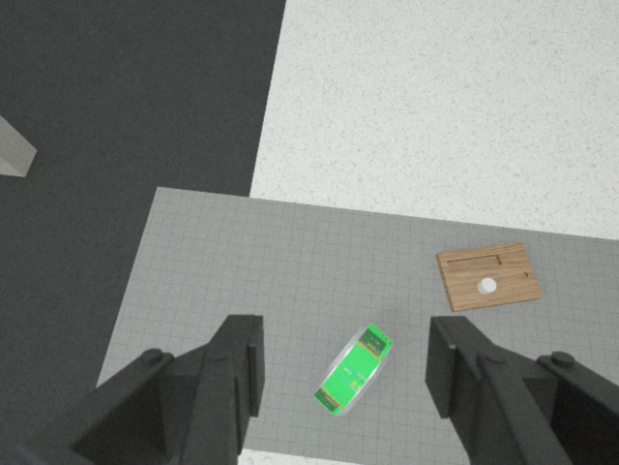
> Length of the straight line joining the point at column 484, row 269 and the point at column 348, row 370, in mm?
212
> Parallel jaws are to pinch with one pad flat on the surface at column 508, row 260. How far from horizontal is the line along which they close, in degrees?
90
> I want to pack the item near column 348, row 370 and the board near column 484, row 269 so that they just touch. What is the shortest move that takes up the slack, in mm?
90
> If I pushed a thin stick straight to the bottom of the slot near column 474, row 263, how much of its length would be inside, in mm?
7
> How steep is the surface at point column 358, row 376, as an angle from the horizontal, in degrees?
11
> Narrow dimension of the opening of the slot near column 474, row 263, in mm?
13
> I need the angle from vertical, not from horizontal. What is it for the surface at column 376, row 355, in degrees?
68
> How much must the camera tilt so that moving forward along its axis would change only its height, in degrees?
23
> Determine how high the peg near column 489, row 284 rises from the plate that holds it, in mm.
12
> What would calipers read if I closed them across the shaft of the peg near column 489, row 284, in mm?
15
